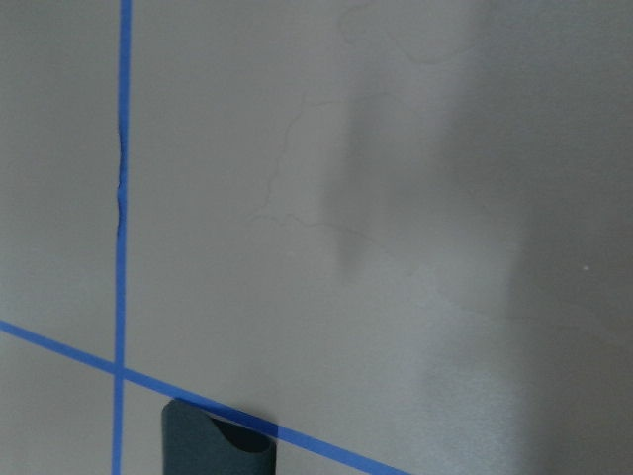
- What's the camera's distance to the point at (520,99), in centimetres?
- 21.8 cm
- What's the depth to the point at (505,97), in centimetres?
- 22.0 cm
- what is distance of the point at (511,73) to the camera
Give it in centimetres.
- 21.8 cm
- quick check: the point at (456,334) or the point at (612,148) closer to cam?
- The point at (612,148)
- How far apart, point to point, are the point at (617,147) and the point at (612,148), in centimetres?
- 0.2 cm
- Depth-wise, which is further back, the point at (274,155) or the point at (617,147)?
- The point at (274,155)
